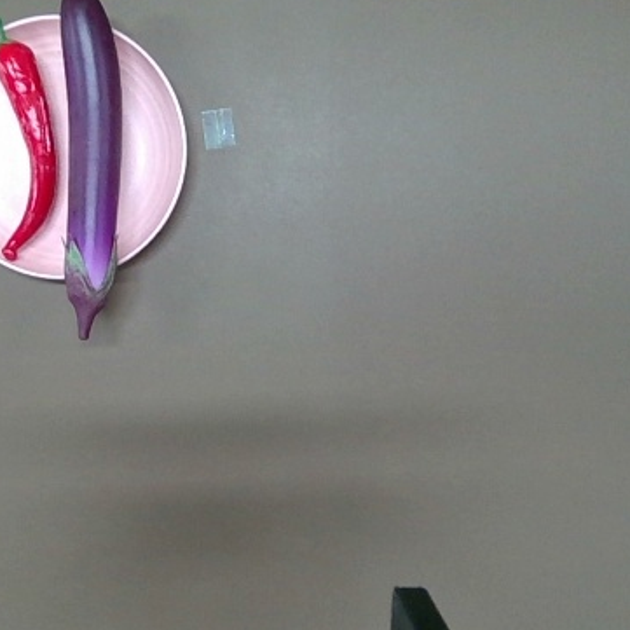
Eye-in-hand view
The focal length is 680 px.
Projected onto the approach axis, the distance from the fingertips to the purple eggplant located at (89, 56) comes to 0.327 metres.
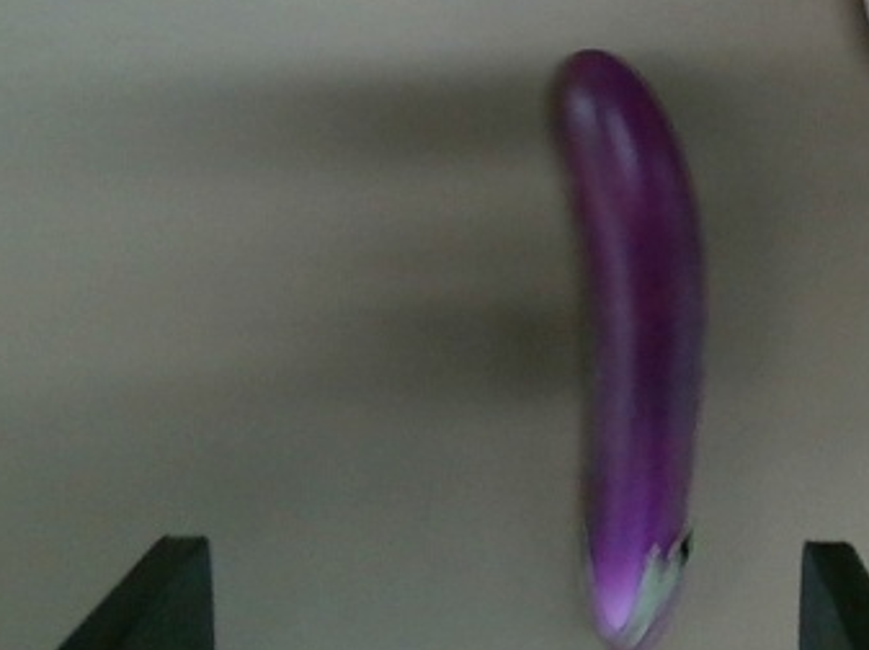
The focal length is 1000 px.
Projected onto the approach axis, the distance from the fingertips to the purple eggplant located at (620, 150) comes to 0.158 metres.
